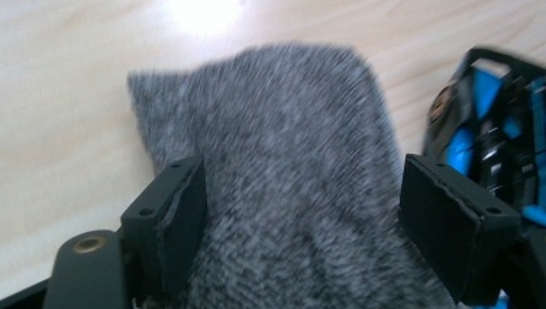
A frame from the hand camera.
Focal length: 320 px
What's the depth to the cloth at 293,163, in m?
0.103 m.
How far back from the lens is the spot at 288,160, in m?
0.103 m.
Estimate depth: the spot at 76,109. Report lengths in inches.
5.8 in.
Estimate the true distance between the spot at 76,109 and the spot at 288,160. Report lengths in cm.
11.1 cm.
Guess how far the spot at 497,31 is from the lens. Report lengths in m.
0.221 m.
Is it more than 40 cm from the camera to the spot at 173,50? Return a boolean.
False
